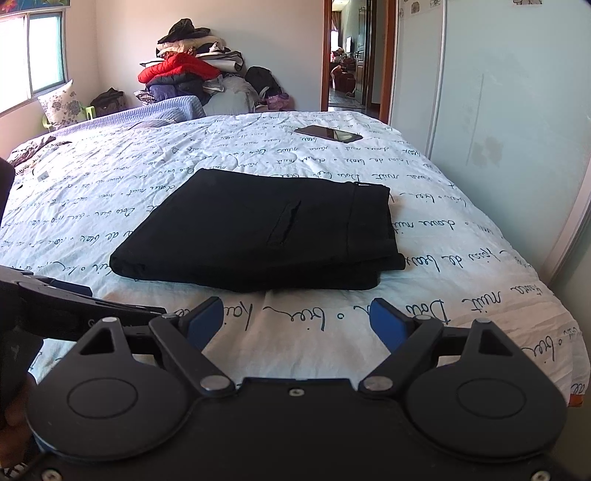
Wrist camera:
The distance between the camera and the doorway seen at (347, 67) comes out to 400.7 cm.
From the lens, the sliding wardrobe door seen at (499, 111) is about 52.5 cm away.
Measured from the camera, the dark phone seen at (328, 133) is 62.0 cm away.
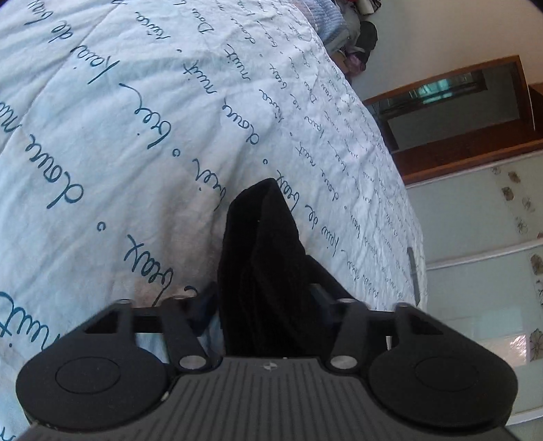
The distance between the camera and the spot at pixel (274, 137) comes out to 24.5 cm.
From the lens, the spot at pixel (214, 9) is about 21.4 cm away.
Measured from the camera, the spot at pixel (334, 57) is 177.1 cm away.
